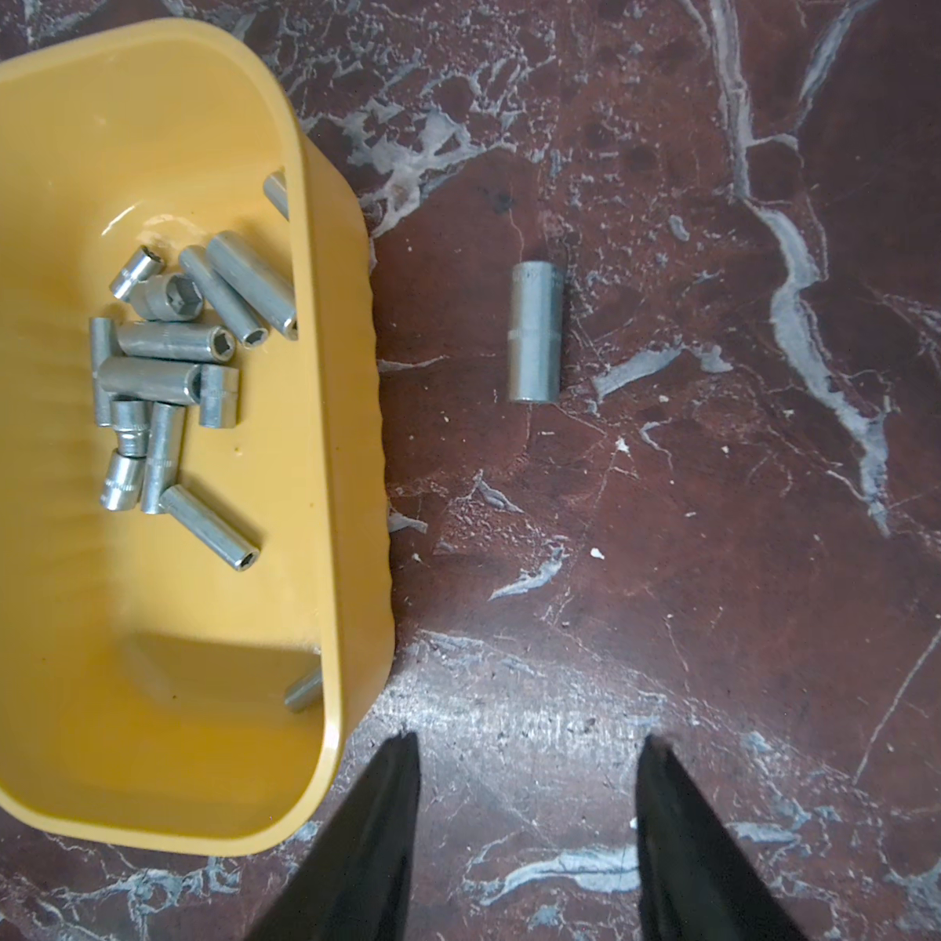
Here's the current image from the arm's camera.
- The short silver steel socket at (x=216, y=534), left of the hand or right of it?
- Left
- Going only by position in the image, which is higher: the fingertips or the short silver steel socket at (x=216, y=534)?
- The short silver steel socket at (x=216, y=534)
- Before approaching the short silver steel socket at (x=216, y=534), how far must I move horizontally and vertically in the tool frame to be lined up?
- Left by 13.3 cm; down by 3.9 cm
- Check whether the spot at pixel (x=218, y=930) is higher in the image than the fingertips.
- No
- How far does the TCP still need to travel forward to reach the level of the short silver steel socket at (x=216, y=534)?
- 12.7 cm
